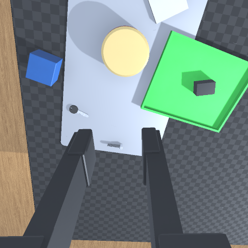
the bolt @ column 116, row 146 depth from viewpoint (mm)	471
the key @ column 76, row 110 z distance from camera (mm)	432
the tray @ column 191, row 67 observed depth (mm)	392
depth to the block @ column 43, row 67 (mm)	350
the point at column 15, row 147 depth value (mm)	1543
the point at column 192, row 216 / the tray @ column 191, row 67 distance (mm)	471
